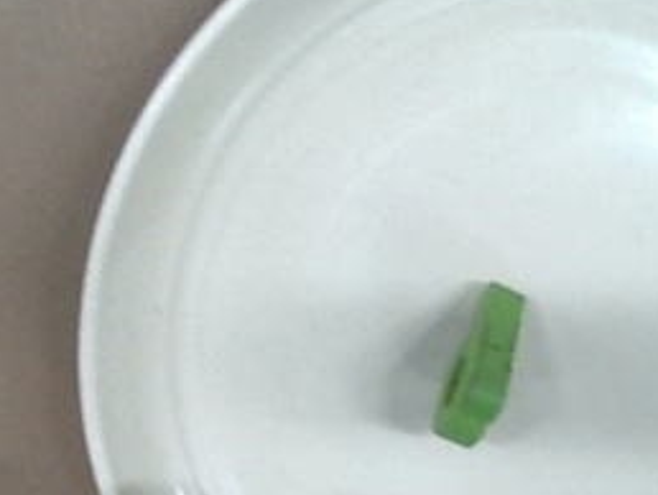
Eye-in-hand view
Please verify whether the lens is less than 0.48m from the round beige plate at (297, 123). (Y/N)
Y
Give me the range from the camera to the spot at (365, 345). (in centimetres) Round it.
21cm
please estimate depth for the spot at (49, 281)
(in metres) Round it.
0.22m
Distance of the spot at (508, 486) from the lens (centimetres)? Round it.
22cm
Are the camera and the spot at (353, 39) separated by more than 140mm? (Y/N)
Y
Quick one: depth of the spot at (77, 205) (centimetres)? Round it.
21cm
